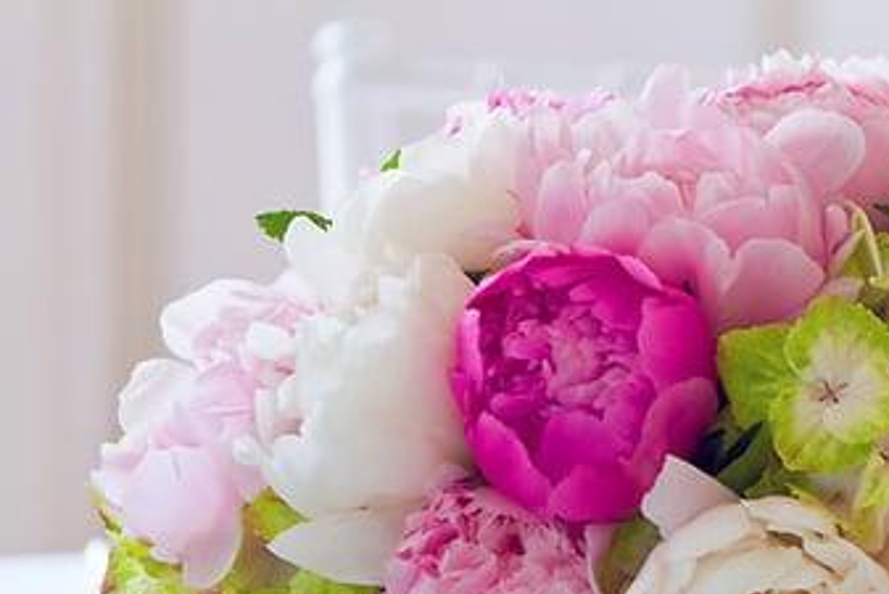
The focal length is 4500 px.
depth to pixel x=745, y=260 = 1.23 meters
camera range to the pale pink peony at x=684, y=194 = 1.25 meters
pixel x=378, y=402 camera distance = 1.22 meters
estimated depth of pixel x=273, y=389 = 1.26 meters
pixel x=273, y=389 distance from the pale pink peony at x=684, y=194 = 0.13 meters
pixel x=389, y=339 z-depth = 1.22 meters
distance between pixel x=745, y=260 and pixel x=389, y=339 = 0.10 meters
